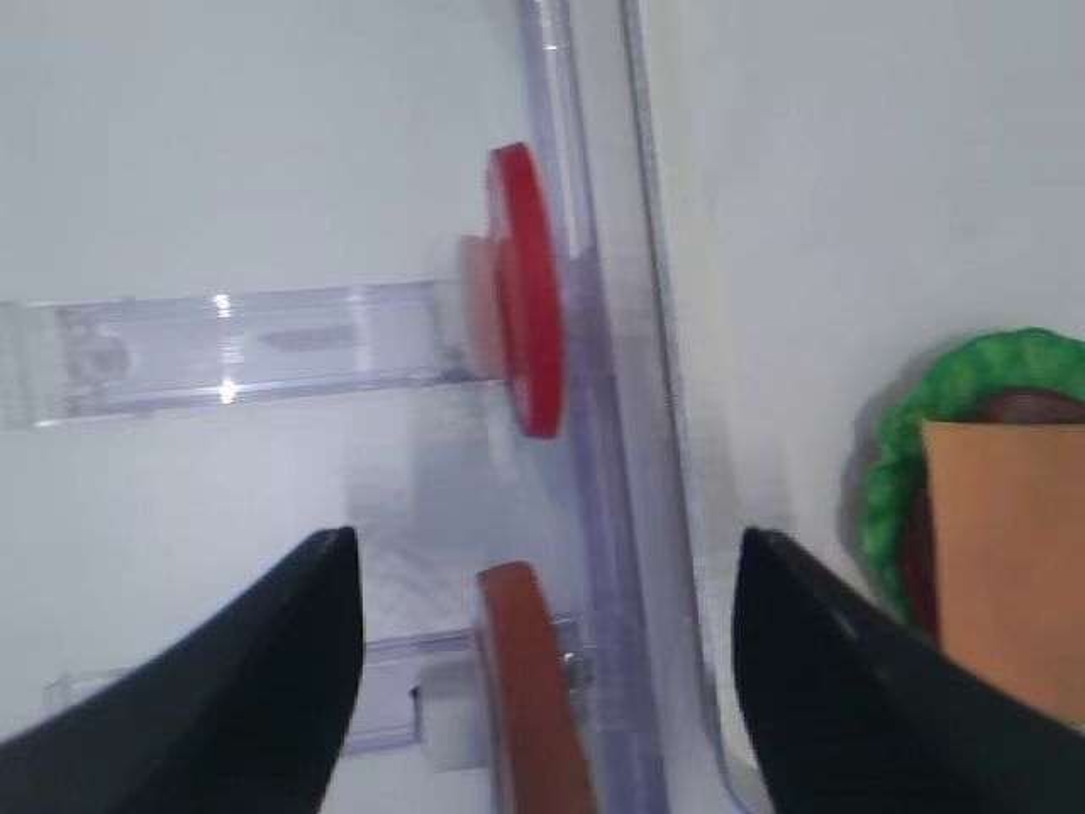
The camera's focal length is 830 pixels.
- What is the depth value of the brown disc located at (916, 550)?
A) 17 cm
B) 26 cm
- B
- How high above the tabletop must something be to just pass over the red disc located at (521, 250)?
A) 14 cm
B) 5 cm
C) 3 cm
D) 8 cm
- D
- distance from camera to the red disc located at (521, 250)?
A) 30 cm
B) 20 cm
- B
